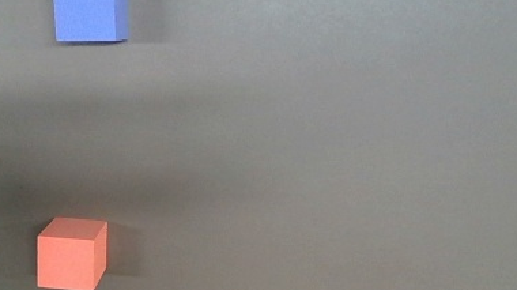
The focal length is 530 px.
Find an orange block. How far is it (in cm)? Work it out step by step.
Location: (71, 245)
Opposite edges: (69, 288), (73, 218)
Size in the image = sqrt((73 - 69)**2 + (288 - 218)**2) = 70 px
Actual size ~ 7.9 cm
Distance from the camera = focal length * actual size / size in the image = 530 * 7.9 / 70 = 59.8 cm
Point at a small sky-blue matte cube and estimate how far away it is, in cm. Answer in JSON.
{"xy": [89, 3], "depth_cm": 50.6}
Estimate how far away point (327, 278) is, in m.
0.626
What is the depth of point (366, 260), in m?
0.620
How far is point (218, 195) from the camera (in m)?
0.608
